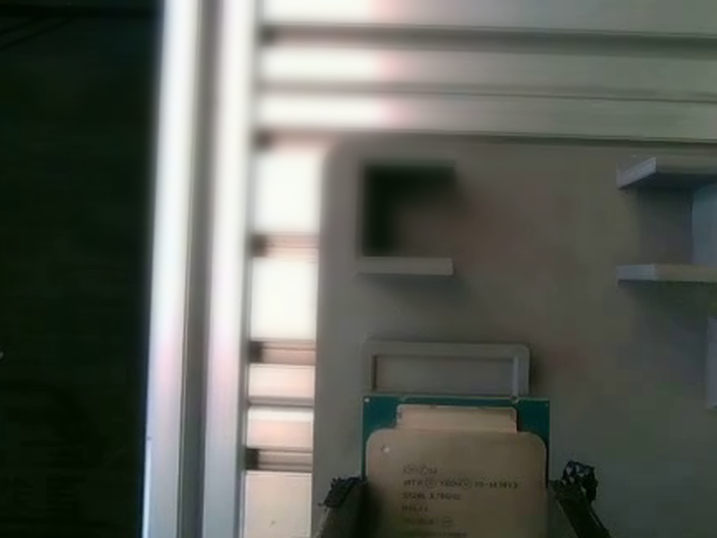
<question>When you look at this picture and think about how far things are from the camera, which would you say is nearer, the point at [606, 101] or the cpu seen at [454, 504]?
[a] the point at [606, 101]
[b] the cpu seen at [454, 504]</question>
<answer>b</answer>
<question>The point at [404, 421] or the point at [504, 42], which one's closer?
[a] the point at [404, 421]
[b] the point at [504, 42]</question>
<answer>a</answer>
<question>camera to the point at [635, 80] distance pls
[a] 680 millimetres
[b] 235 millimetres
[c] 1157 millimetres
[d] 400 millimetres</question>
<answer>b</answer>
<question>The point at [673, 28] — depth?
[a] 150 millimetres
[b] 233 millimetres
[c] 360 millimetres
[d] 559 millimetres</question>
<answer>b</answer>
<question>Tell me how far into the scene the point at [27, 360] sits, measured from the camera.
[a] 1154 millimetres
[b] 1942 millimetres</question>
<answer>a</answer>
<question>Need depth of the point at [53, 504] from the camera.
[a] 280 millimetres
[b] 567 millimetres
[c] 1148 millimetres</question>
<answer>c</answer>
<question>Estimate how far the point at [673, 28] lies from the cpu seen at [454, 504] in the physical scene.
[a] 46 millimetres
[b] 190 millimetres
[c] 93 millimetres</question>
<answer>b</answer>
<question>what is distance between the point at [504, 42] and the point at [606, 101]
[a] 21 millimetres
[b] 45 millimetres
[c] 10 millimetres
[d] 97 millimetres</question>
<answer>b</answer>
